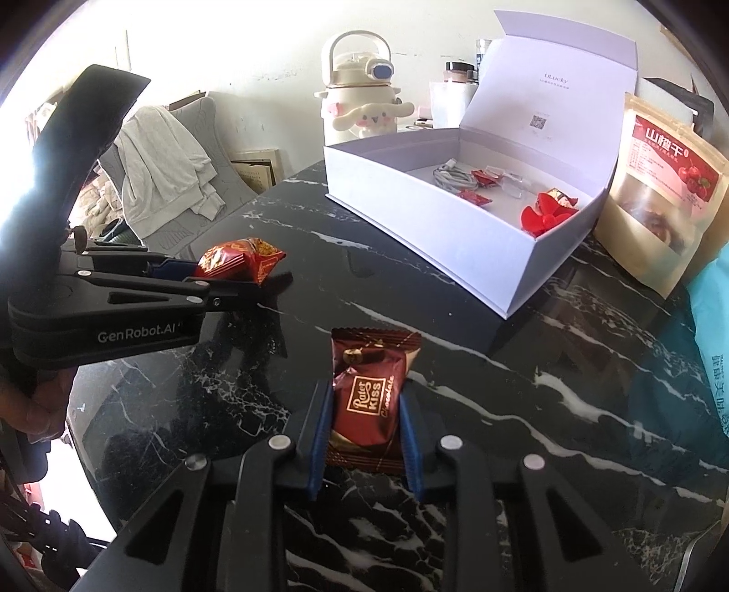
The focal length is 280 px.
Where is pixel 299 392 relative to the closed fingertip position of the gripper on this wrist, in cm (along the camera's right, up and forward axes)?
(-3.4, -0.3, 0.9)

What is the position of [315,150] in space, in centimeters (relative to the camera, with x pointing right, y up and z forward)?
(-14.3, 49.5, 72.9)

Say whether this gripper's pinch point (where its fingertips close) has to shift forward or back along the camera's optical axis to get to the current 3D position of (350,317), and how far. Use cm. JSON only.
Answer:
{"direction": "forward", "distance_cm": 4.1}

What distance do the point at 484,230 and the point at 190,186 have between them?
862mm

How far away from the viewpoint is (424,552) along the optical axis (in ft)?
0.273

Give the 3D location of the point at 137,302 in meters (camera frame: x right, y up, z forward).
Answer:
(-0.085, 0.005, 0.081)

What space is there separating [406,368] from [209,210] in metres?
0.871

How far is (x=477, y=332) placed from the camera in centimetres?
15.8

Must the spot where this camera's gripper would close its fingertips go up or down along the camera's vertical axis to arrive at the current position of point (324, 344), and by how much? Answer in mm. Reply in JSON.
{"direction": "up", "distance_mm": 20}

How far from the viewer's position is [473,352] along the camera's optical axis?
148 millimetres

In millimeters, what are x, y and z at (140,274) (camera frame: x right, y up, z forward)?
(-136, 25, 131)

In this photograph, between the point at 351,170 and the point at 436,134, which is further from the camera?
the point at 436,134

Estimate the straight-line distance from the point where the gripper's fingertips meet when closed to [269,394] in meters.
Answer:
0.051

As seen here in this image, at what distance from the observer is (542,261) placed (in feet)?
0.479

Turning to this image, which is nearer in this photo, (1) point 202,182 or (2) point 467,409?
(2) point 467,409

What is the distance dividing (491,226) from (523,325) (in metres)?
0.067

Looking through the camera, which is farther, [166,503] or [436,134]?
[436,134]

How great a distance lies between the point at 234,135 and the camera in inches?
32.22

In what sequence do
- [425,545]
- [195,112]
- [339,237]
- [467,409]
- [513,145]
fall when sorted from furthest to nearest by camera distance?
1. [195,112]
2. [513,145]
3. [339,237]
4. [467,409]
5. [425,545]

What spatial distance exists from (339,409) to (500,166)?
36.0 centimetres

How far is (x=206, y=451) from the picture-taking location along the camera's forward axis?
0.379 ft

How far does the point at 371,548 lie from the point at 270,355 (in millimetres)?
115

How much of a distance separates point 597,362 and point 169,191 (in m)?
0.955

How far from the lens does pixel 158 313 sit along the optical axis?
0.081 metres

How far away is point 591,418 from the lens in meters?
0.111

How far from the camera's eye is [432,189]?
16.2 cm

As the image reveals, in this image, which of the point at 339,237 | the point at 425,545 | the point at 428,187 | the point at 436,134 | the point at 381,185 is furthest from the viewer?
the point at 436,134
